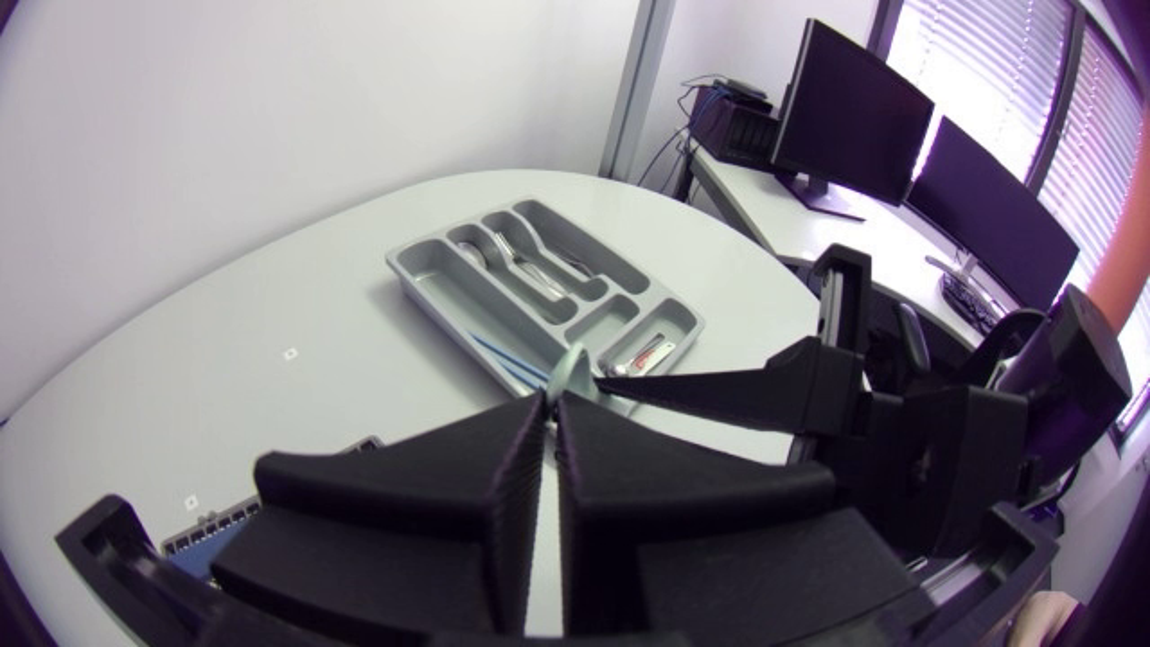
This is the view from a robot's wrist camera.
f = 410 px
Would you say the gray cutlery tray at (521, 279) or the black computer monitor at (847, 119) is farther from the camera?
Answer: The black computer monitor
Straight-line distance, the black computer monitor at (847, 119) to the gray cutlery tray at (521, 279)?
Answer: 107.2cm
